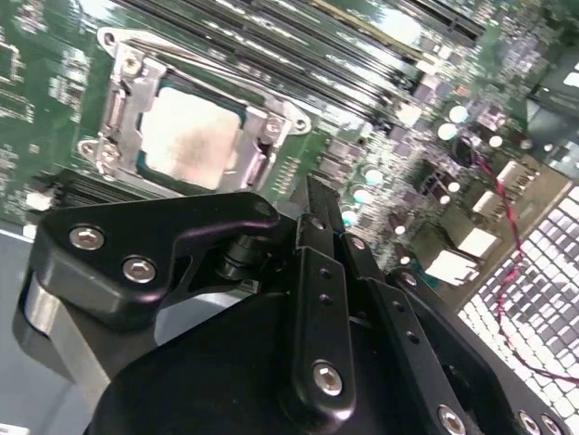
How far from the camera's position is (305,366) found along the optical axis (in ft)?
0.213

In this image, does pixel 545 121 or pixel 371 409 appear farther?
pixel 545 121

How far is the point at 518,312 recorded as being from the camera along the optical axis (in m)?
0.166

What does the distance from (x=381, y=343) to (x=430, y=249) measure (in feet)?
0.420

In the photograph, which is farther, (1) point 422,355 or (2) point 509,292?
(2) point 509,292

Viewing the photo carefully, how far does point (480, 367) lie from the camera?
9.4cm

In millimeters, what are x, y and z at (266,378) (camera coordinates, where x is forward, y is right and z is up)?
(68, -4, -30)

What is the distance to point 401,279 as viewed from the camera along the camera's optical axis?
12.0 cm

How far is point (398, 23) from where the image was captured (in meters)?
0.161

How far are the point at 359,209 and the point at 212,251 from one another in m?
0.119

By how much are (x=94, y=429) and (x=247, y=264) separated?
6.5cm

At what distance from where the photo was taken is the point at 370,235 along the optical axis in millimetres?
219

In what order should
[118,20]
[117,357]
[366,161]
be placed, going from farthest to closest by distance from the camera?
[366,161]
[118,20]
[117,357]

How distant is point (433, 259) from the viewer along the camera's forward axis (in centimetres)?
19.5

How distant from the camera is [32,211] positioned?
0.617ft

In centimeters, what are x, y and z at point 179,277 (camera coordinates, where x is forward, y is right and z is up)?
(9.6, -2.9, -1.6)

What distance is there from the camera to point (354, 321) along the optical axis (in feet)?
0.315

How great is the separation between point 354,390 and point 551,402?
124mm

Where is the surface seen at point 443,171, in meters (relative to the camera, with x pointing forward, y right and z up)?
(0.196, 0.082, 0.025)

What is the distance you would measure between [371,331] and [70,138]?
0.176 metres

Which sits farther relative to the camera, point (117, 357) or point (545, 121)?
point (545, 121)

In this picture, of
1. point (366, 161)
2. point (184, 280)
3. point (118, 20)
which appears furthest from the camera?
point (366, 161)

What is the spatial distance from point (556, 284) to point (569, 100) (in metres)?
0.080
